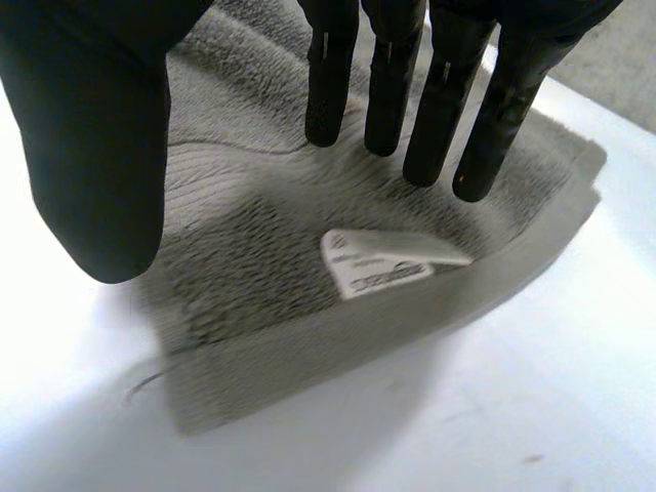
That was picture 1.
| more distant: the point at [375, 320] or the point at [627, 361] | point at [627, 361] |
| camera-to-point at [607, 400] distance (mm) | 143 |
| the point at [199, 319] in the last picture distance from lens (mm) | 112 |
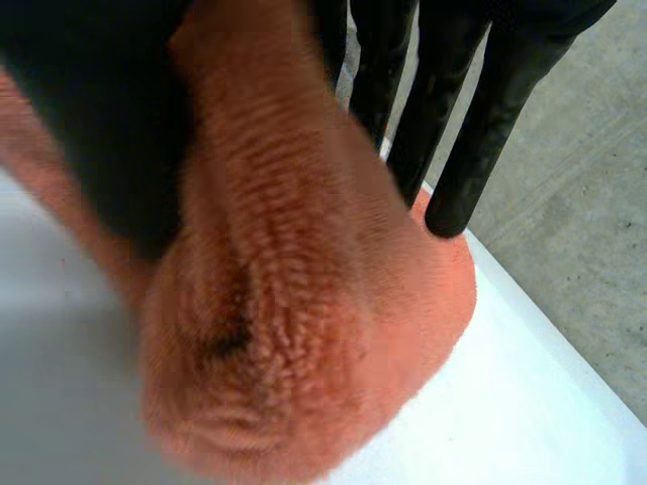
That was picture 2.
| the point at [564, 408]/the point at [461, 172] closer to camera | point at [461, 172] |
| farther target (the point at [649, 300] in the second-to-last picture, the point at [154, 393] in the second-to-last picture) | point at [649, 300] in the second-to-last picture |
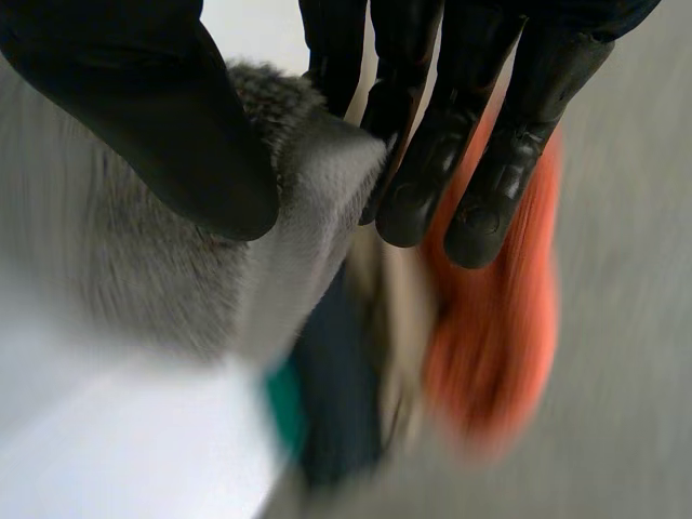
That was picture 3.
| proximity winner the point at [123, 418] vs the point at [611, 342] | point at [123, 418] |
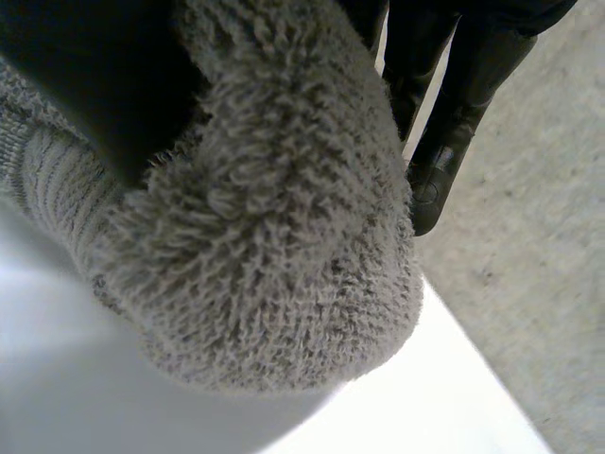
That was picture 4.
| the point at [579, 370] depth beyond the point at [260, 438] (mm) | 298 |
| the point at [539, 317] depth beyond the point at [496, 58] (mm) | 387 |
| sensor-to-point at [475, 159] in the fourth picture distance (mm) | 549 |
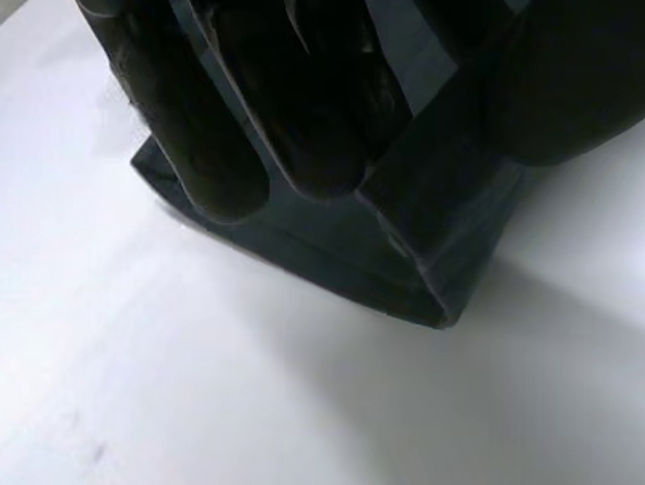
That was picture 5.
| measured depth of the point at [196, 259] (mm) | 278 |
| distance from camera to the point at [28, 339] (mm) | 310 |
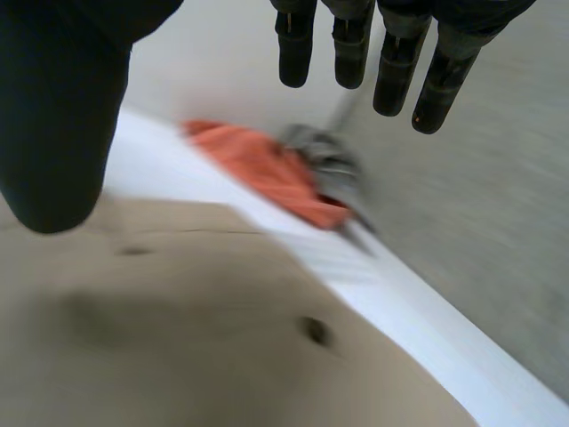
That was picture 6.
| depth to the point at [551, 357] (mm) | 507 |
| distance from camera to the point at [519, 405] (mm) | 395 |
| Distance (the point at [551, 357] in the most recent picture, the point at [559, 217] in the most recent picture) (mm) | 208 |
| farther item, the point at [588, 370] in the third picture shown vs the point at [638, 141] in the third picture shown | point at [588, 370] in the third picture shown |
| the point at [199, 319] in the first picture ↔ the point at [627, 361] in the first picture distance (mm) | 168 |
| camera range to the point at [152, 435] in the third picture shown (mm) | 207 |
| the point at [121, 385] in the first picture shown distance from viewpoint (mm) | 95 |
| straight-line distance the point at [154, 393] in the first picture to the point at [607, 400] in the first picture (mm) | 151 |
